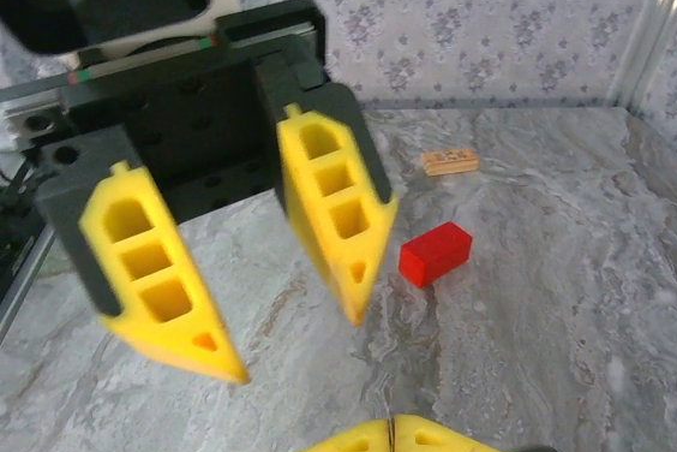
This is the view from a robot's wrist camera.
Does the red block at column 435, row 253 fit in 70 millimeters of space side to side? Yes.
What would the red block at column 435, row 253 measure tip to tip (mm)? 68 millimeters.
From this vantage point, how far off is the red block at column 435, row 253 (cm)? 39.3 centimeters.
